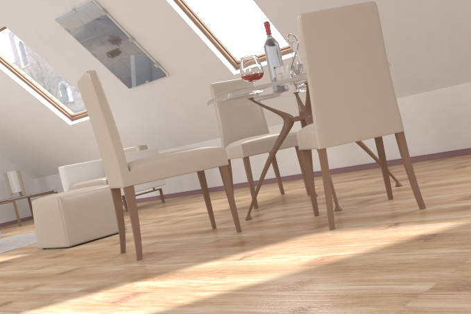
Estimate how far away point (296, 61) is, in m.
3.864
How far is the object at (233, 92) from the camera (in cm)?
367.7
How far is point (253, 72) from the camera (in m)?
3.450
